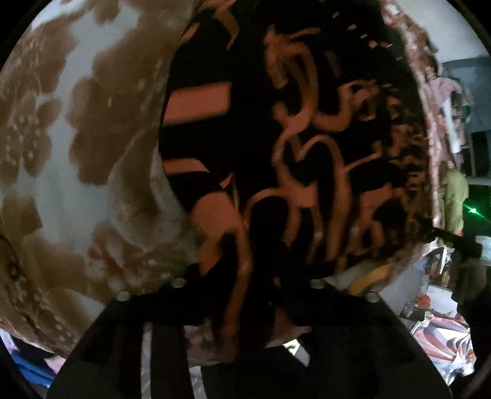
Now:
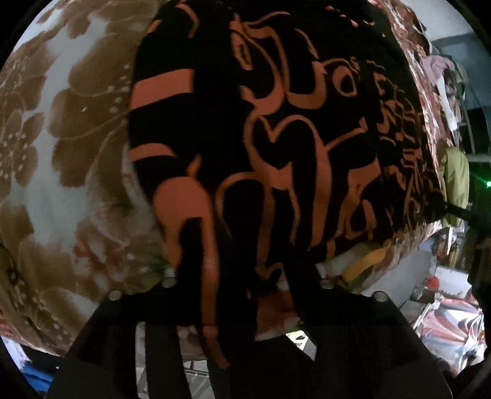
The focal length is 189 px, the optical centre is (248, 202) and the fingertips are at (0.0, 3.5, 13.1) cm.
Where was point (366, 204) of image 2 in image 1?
[375, 224]
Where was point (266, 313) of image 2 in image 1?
[280, 320]
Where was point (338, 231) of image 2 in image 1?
[349, 248]
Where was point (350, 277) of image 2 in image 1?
[356, 290]
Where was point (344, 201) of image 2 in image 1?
[357, 220]
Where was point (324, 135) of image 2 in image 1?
[345, 157]
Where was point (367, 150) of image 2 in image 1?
[382, 173]
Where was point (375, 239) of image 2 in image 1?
[379, 256]
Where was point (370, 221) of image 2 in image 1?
[376, 240]
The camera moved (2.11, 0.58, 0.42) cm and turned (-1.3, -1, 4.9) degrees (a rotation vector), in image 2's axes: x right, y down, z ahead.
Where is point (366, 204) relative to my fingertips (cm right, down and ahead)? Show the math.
In image 1: (375, 224)
Lens distortion: too large to triangulate
Estimated depth ≈ 15.4 cm
Right of the camera ≈ 11.2 cm
Down from the camera ≈ 0.2 cm
From the fingertips = (right, down, depth) - fingertips = (11.2, 0.2, 15.4) - (0.0, 3.5, 13.1) = (11.2, -3.3, 2.3) cm
Between the fingers? no
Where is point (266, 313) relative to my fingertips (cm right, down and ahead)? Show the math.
In image 1: (280, 320)
Lens distortion: too large to triangulate
Estimated depth ≈ 14.3 cm
Right of the camera ≈ 1.5 cm
Down from the camera ≈ 9.6 cm
From the fingertips = (right, down, depth) - fingertips = (1.5, 9.6, 14.3) - (0.0, 3.5, 13.1) = (1.5, 6.1, 1.2) cm
Between the fingers? no
